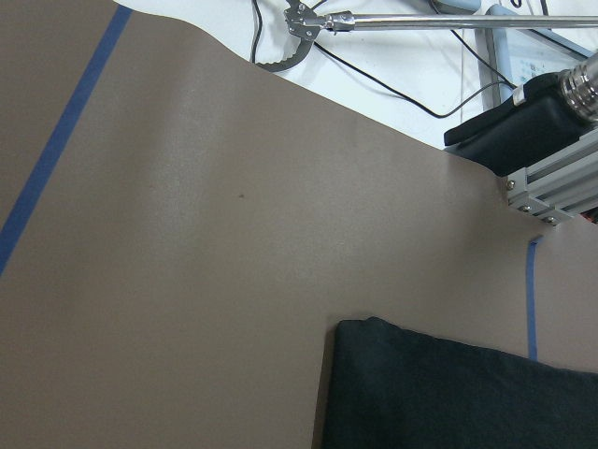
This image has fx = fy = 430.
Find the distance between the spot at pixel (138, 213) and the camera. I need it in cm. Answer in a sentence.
Seen from the camera, the spot at pixel (138, 213) lies at a depth of 27.6 cm.
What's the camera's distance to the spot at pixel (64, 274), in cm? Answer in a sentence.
The depth of the spot at pixel (64, 274) is 24.8 cm.
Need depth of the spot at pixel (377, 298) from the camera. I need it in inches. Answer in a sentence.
The spot at pixel (377, 298) sits 12.9 in from the camera.
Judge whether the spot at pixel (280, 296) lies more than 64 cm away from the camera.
no
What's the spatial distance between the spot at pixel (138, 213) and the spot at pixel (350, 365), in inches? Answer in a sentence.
The distance separating the spot at pixel (138, 213) and the spot at pixel (350, 365) is roughly 6.7 in.
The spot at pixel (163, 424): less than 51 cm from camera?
yes
